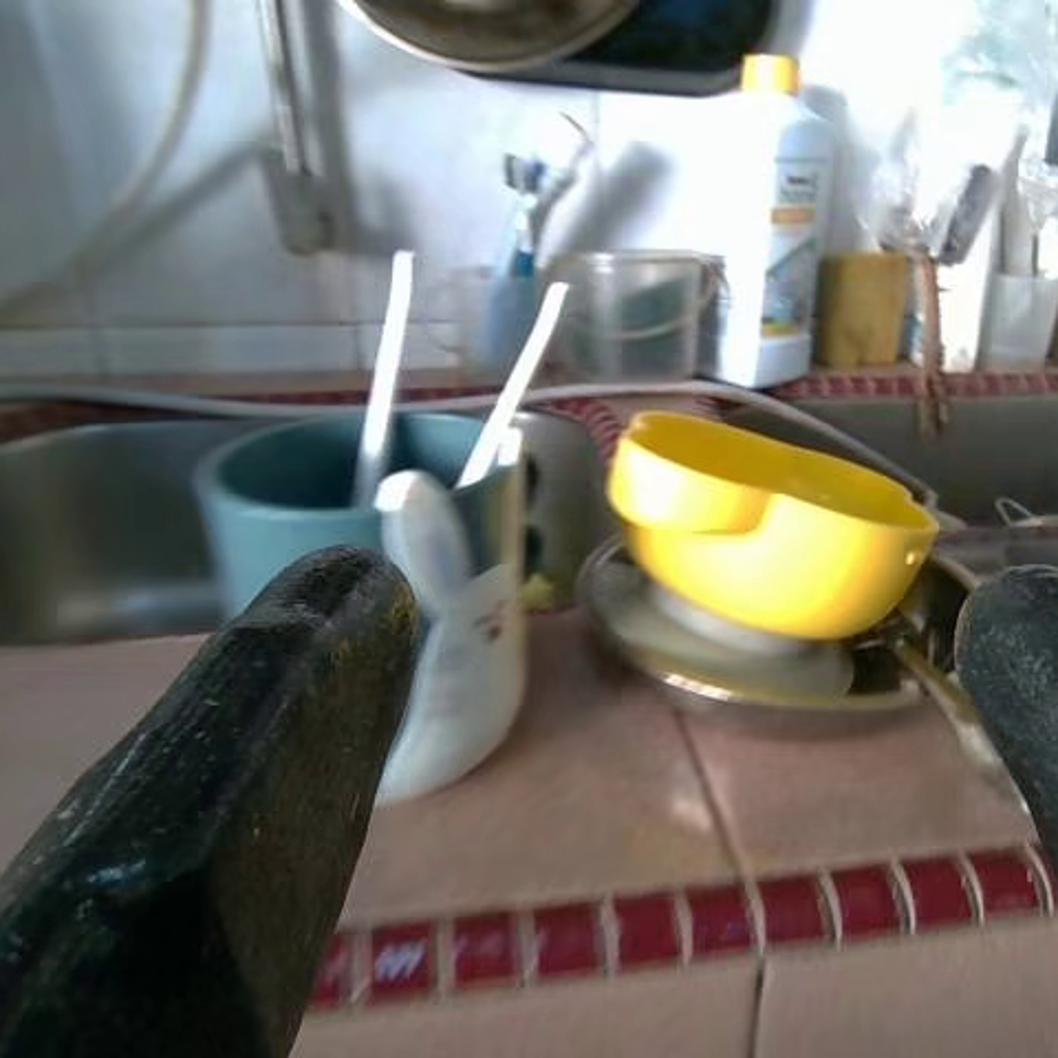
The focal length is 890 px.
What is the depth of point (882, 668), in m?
0.290
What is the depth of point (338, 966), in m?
0.203
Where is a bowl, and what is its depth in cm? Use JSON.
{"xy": [785, 538], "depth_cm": 25.0}
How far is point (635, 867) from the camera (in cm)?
23.0
